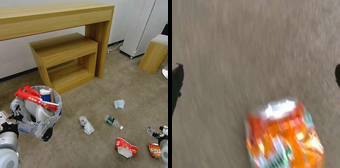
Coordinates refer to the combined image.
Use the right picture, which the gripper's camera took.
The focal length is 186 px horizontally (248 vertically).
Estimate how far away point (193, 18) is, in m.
0.254
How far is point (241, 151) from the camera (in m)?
0.222
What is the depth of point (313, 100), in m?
0.251
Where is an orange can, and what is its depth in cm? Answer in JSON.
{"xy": [283, 148], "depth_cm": 22.3}
